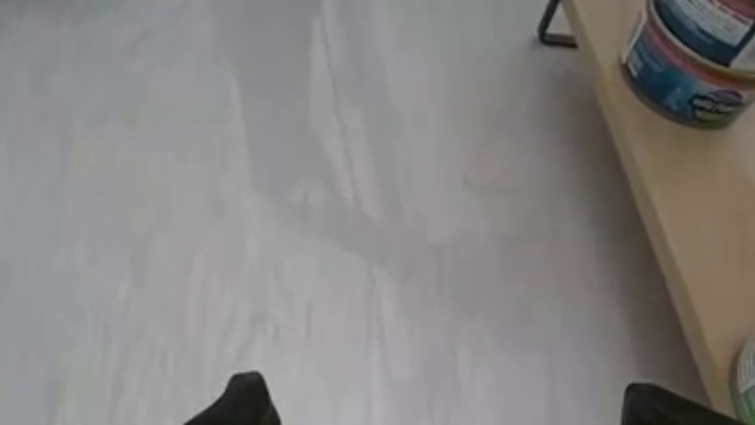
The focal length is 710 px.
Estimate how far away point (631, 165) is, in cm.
38.6
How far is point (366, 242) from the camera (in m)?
0.373
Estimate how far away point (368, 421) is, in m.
0.321
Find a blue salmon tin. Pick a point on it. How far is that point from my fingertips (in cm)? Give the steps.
Where the fingertips would meet: at (471, 408), depth ≈ 10.9 cm
Blue salmon tin: at (699, 93), depth ≈ 38.3 cm
Ahead = object depth - fingertip depth = 38.3 - 10.9 = 27.4 cm
Right of the fingertips ≈ 15.0 cm
Down from the fingertips ≈ -12.3 cm
Distance = √(ahead² + right² + down²) = √(27.4² + 15.0² + (-12.3)²) = 33.6 cm
